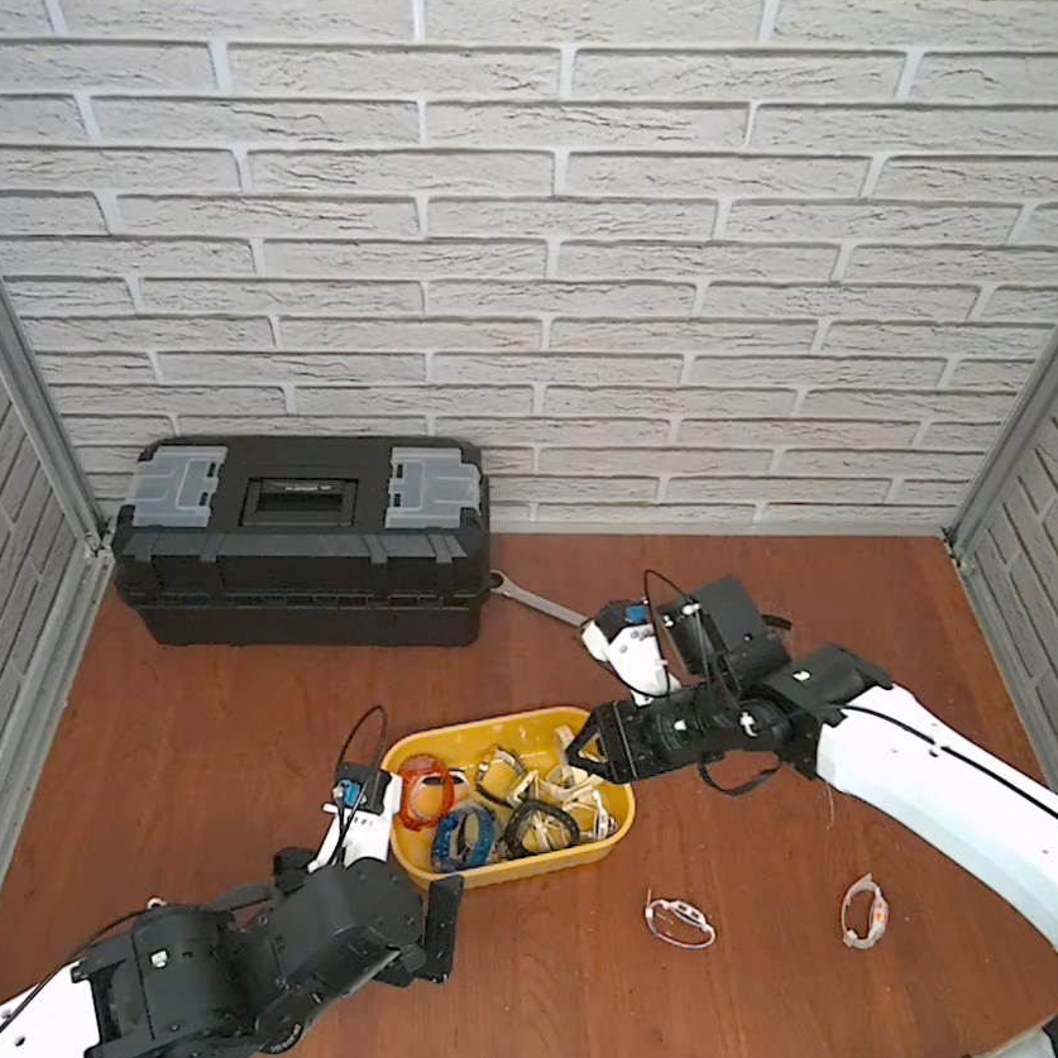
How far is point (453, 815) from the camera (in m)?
0.93
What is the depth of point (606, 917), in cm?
89.9
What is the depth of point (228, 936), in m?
0.53
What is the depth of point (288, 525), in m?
1.02
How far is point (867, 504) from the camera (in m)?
1.25
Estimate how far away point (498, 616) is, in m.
1.15
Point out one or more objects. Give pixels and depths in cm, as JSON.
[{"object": "black grey toolbox", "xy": [320, 540], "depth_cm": 97.8}]
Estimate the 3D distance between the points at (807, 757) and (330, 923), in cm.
31.7
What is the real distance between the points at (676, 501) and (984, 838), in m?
0.79
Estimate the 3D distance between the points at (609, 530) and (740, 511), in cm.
18.0
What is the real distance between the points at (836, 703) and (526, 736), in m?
0.45
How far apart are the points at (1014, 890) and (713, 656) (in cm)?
23.1
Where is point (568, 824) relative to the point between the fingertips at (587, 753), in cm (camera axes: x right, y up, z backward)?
-1.0, -8.0, -7.3
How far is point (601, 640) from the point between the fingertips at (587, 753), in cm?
11.6
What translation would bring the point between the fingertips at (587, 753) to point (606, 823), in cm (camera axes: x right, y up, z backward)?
2.9, -8.2, -8.9
